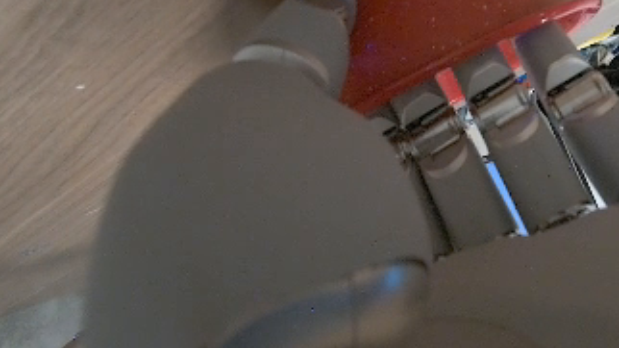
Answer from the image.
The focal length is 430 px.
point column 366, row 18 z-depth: 12.6 cm
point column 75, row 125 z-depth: 23.8 cm
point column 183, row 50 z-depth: 19.9 cm
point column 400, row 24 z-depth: 11.9 cm
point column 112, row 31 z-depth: 17.0 cm
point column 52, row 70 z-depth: 18.4 cm
